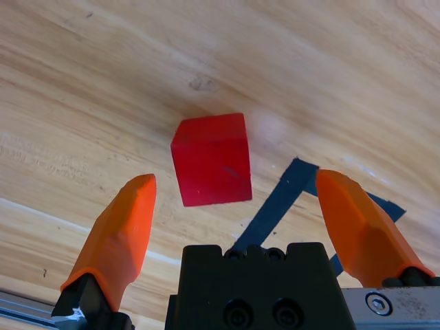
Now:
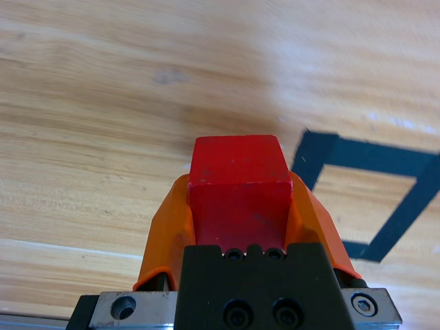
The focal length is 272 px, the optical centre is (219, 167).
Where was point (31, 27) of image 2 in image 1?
[102, 11]
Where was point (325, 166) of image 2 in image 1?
[303, 192]
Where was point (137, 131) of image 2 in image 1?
[158, 122]
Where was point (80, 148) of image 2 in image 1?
[101, 123]
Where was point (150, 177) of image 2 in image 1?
[155, 165]
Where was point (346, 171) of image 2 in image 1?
[318, 200]
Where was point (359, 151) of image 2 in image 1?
hidden
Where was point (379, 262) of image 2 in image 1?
hidden
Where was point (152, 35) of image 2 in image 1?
[200, 49]
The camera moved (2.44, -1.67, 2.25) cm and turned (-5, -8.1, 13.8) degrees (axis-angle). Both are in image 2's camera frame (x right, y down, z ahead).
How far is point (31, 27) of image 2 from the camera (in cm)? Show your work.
Match in image 1: (102, 11)
Lens distortion: small
Corrected for the turn = (102, 11) rotated by (5, 8.1, -13.8) degrees = (105, 17)
Shift in x = 105 − 31 = 74 px
Pixels from centre = 105 − 219 = -114 px
Depth = (focal length × move right − pixels from centre × move ahead) ÷ shift = (272 × 2.44 − (-114) × 2.25) ÷ 74 = (663.68 − (-256.5)) ÷ 74 = 920.18 ÷ 74 = 12.4 cm
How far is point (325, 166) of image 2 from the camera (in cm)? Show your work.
Match in image 1: (303, 192)
Lens distortion: small
Corrected for the turn = (303, 192) rotated by (5, 8.1, -13.8) degrees = (348, 142)
Shift in y = 142 − 166 = -24 px
Pixels from centre = 142 − 167 = -25 px
Depth = (focal length × move down − pixels from centre × move ahead) ÷ shift = (272 × (-1.67) − (-25) × 2.25) ÷ (-24) = (-454.24 − (-56.25)) ÷ (-24) = -397.99 ÷ (-24) = 16.6 cm
